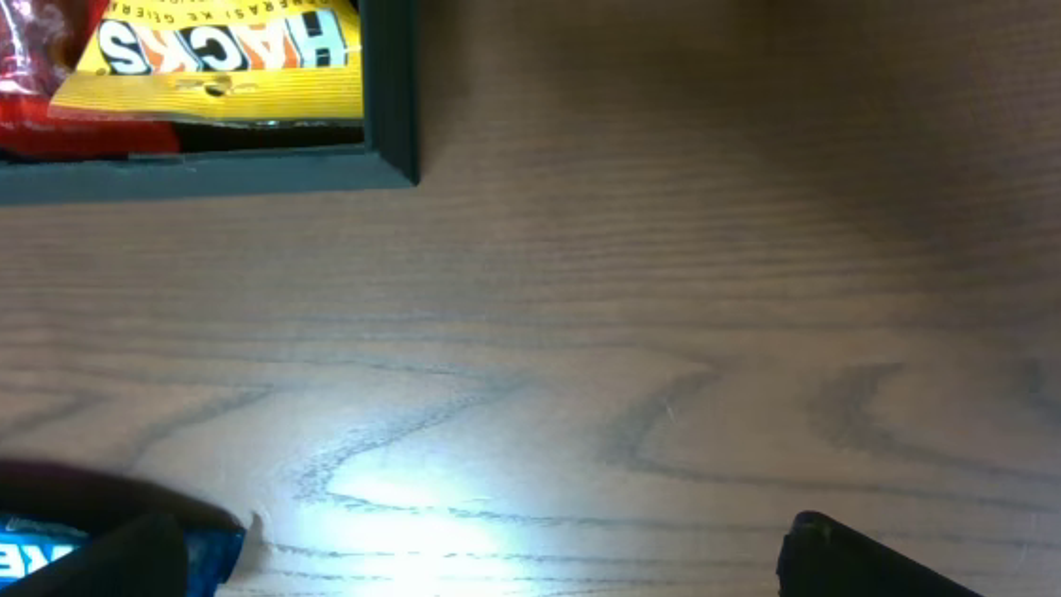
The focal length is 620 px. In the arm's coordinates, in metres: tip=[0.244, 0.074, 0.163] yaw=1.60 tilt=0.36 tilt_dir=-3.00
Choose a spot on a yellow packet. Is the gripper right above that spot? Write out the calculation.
Yellow packet: pixel (231, 63)
Where the gripper would land: (498, 389)
Gap right in the image ≈ -0.092 m
Gap up in the image ≈ 0.122 m
Image right, in the arm's axes = (cos(yaw), sin(yaw)) = (cos(1.60), sin(1.60)) = (-0.029, 1.000)
Image up, in the arm's axes = (-sin(yaw), cos(yaw)) = (-1.000, -0.029)
Move = gap right × image right + gap up × image up = -0.092 × (-0.029, 1.000) + 0.122 × (-1.000, -0.029) = (-0.119, -0.096) m
New position = tip + move = (0.244, 0.074) + (-0.119, -0.096) = (0.125, -0.022) m
Distance to move = √((-0.119)² + (-0.096)²) = 0.153 m
Lined up (within 0.02 m)? 0.153 ≥ 0.02, so no
